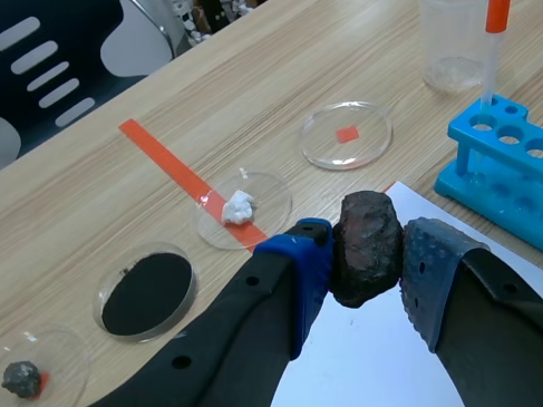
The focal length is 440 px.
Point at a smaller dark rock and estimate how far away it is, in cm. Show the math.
Position in the image: (20, 379)
Edges: (21, 361), (21, 397)
Apparent size = 397 - 361 = 36 px
True size ~ 2.6 cm
Depth = focal length * true size / apparent size = 440 * 2.6 / 36 = 31.8 cm
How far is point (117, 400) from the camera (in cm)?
6.5
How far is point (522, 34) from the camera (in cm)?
48.0
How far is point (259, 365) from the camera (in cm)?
9.6
